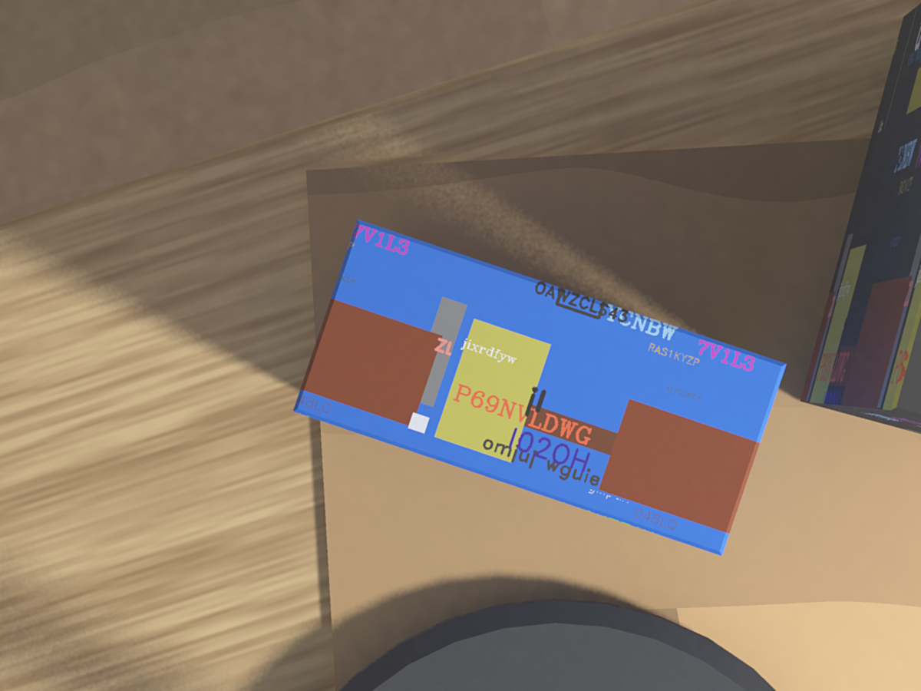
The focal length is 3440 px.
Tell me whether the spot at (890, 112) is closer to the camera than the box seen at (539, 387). No.
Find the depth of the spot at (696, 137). ~85.1 centimetres.
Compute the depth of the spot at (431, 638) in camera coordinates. ~83.2 centimetres.
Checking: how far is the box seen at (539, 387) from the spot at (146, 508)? ~19.2 centimetres.
